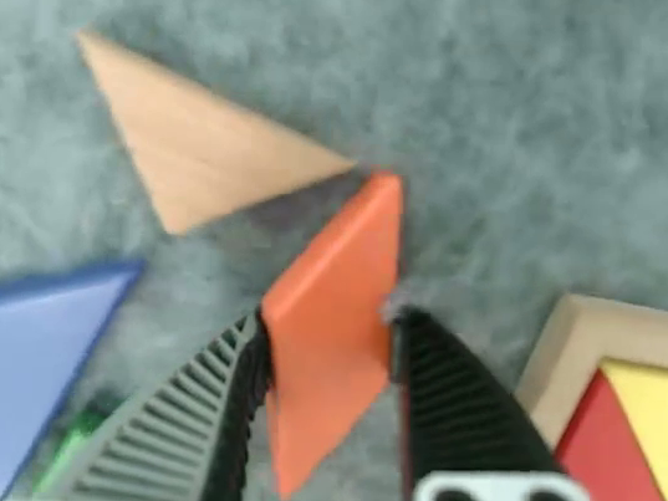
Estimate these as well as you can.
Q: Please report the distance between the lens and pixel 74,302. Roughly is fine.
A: 4 inches
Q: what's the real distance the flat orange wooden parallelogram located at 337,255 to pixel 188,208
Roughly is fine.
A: 1 inch
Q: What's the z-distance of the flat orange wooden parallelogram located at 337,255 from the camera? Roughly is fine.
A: 4 inches
